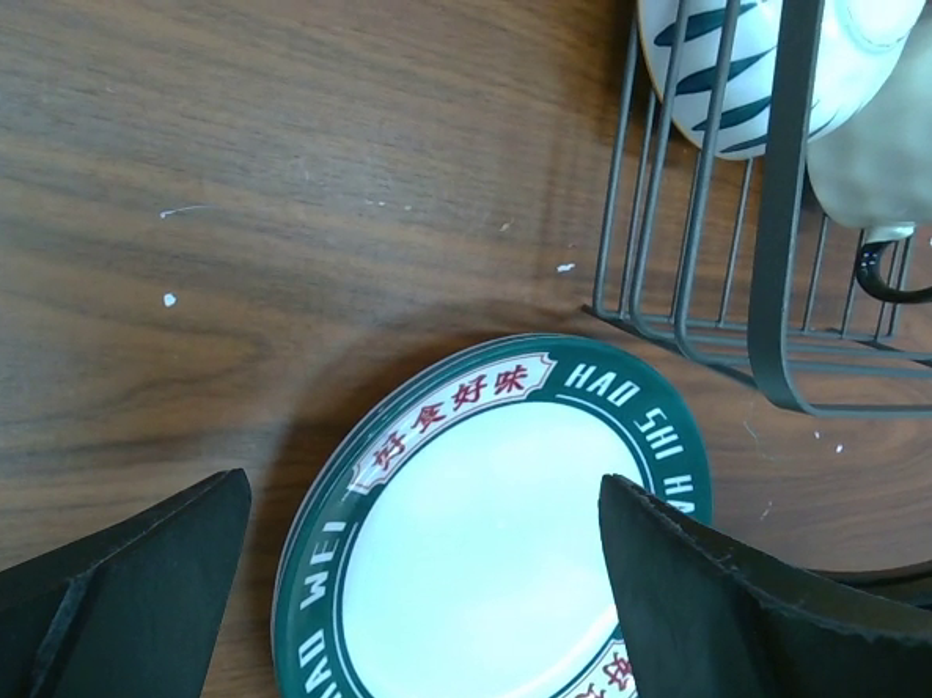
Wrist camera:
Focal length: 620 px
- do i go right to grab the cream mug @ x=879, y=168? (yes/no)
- Yes
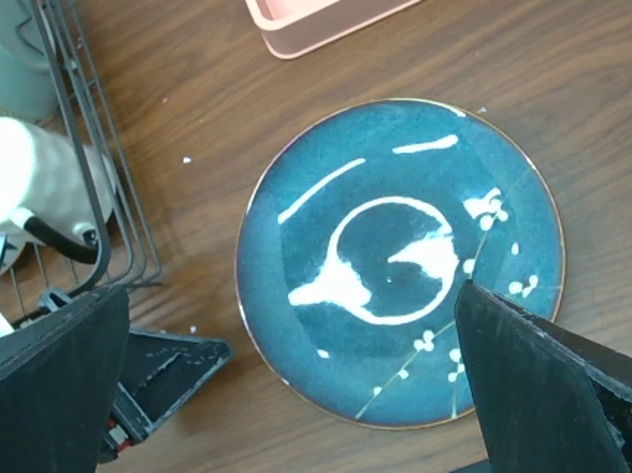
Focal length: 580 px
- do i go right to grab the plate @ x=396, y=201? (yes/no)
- Yes
